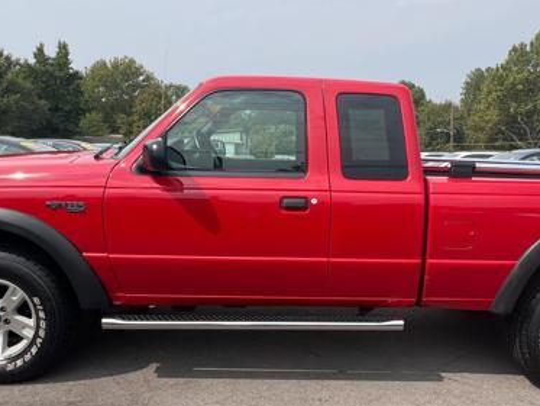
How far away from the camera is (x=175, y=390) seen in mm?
3267

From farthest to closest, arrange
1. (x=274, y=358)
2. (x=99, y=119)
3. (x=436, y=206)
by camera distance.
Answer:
(x=99, y=119) → (x=274, y=358) → (x=436, y=206)

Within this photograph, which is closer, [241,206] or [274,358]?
[241,206]

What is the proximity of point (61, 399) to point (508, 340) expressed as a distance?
9.42 ft

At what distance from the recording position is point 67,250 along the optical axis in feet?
10.6

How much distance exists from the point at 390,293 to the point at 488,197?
0.85 m

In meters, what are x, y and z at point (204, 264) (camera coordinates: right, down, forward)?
(-0.39, 0.38, 3.23)

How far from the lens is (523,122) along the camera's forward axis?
69600 millimetres

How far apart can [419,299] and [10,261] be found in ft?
8.37

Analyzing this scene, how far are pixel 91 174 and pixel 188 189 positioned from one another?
0.61m

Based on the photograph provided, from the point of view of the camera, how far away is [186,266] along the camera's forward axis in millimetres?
3243

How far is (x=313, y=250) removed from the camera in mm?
3173

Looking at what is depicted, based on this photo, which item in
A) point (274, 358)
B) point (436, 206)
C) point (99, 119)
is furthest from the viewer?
point (99, 119)

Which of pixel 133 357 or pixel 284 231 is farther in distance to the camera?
pixel 133 357

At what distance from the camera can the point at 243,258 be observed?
320cm

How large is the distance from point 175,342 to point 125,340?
40 centimetres

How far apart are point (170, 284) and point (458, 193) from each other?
73.7 inches

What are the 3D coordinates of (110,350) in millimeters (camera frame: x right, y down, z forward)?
(-1152, 1073, 3885)

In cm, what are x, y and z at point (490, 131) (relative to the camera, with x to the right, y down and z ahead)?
(3125, -1016, 7159)

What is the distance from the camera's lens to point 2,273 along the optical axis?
130 inches

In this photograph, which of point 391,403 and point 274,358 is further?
point 274,358

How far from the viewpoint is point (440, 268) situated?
317cm

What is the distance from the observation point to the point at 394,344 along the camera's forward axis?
397 cm
